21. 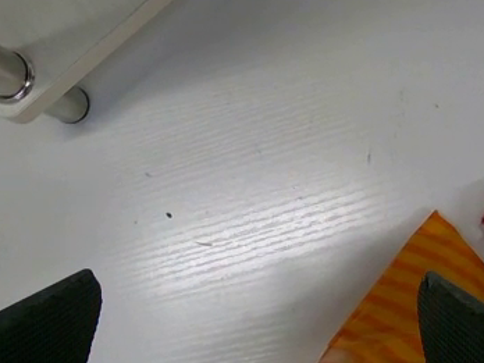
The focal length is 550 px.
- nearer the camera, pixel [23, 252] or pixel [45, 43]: pixel [45, 43]
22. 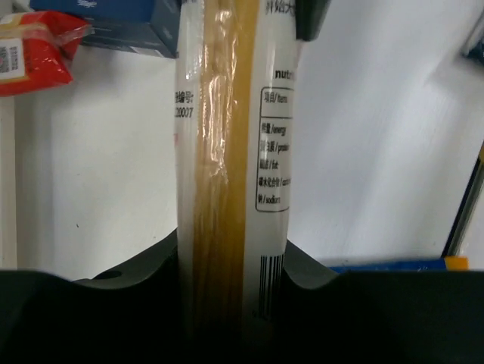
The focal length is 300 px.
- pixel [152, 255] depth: 9.2 centimetres
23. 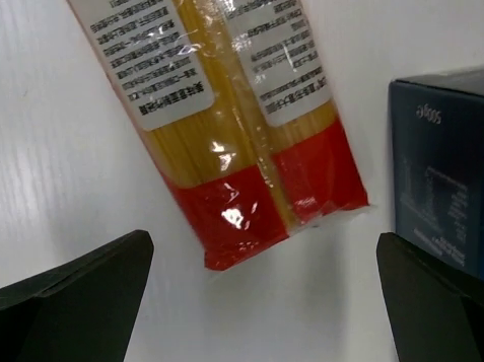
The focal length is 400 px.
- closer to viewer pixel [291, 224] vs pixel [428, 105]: pixel [428, 105]
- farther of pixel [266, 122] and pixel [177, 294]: pixel [177, 294]
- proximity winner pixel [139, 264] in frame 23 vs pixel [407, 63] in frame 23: pixel [139, 264] in frame 23
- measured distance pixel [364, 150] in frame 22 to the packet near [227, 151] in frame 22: 27.3 centimetres
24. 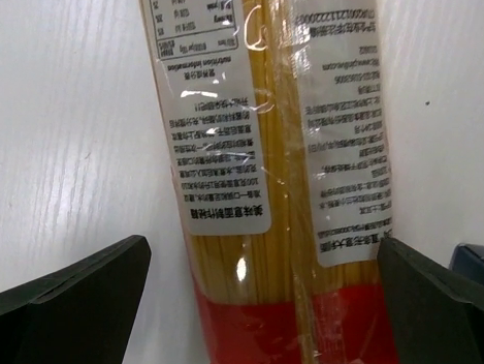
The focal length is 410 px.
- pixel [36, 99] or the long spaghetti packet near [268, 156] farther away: pixel [36, 99]
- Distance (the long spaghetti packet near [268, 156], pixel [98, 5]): 8.9 centimetres
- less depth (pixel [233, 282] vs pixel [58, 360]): pixel [58, 360]
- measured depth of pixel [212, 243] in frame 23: 18.2 centimetres
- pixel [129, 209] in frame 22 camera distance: 35.0 centimetres
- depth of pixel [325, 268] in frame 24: 14.5 centimetres
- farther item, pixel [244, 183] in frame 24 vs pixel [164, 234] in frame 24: pixel [164, 234] in frame 24
